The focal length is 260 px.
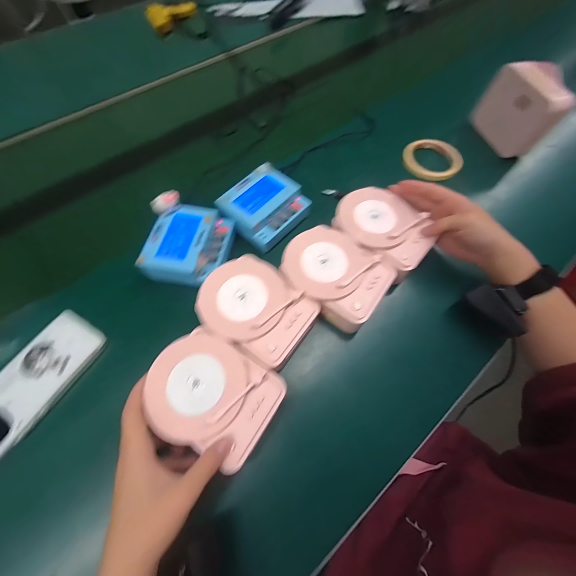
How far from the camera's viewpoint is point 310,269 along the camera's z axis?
1.063 ft

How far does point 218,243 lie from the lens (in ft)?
1.173

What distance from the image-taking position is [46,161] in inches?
27.23

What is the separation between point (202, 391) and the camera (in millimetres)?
265

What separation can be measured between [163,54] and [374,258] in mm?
914

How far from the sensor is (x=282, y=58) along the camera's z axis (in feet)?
2.813

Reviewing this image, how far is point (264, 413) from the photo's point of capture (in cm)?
26.2

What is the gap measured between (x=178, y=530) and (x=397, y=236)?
0.368 metres

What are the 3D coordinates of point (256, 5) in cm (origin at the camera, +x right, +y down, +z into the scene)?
(-9.3, -84.0, 77.1)

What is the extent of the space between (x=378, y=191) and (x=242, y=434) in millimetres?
355

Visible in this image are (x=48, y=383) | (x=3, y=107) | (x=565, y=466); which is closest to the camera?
(x=565, y=466)

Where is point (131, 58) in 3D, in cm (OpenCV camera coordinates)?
(-44.8, -65.5, 74.0)

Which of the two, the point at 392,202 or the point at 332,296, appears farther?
the point at 392,202

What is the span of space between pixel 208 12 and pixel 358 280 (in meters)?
0.977

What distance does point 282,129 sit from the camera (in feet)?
1.735

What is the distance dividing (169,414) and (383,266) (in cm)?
29.2

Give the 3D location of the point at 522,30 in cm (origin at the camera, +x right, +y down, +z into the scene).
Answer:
(95.7, -104.8, 105.6)

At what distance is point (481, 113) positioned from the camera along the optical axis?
50.5 centimetres

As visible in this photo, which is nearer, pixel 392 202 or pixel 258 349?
pixel 258 349

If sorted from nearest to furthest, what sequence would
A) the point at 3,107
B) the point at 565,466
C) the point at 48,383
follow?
1. the point at 565,466
2. the point at 48,383
3. the point at 3,107

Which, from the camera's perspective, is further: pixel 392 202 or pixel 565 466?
pixel 392 202

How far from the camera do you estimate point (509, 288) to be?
0.302 m

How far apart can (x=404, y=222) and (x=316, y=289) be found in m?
0.156
